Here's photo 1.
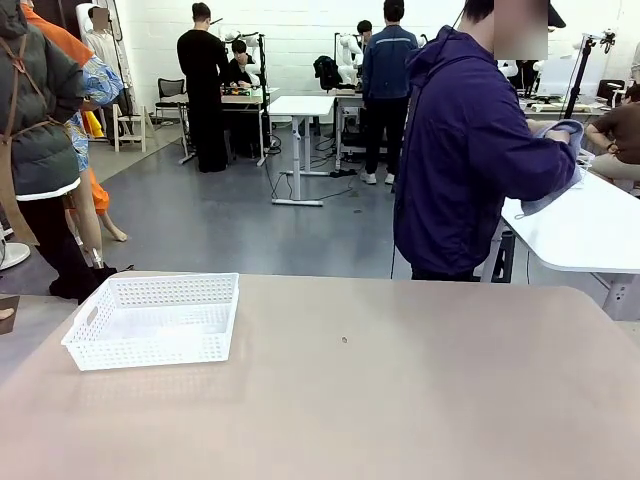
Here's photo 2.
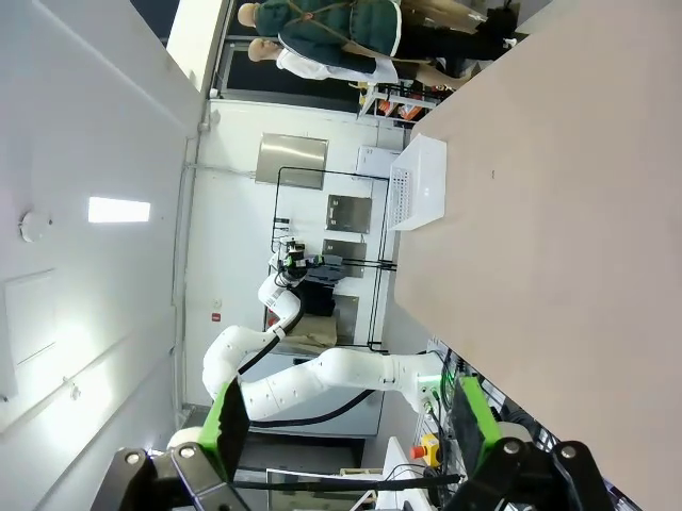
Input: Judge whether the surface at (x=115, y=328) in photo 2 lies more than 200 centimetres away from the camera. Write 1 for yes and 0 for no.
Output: 1
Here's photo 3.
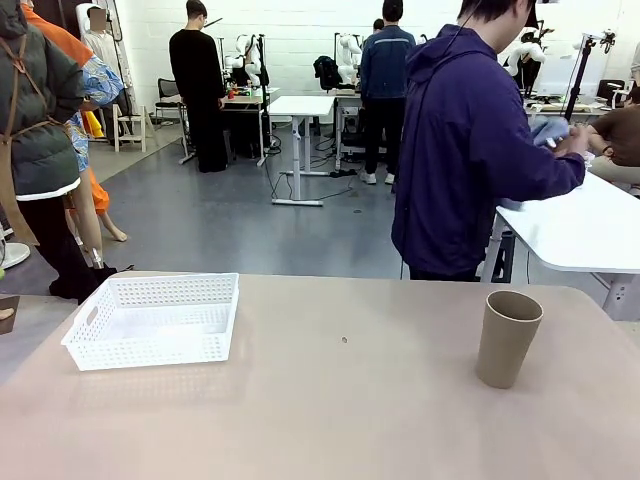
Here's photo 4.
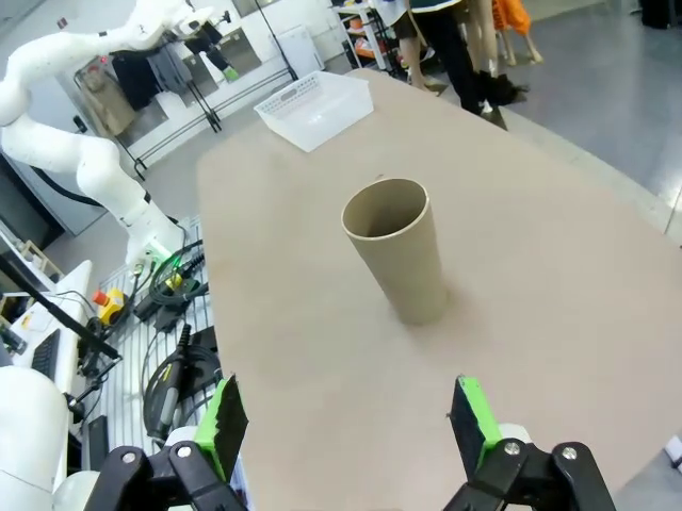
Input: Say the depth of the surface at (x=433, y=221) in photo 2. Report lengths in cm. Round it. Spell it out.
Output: ninety-seven centimetres
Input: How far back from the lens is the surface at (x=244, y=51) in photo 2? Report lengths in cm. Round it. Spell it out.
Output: four hundred one centimetres
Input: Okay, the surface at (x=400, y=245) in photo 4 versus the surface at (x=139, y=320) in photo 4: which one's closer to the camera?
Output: the surface at (x=400, y=245) in photo 4
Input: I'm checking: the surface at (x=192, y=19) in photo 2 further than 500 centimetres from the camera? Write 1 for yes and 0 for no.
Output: 0
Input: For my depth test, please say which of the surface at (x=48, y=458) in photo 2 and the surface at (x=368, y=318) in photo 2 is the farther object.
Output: the surface at (x=368, y=318) in photo 2
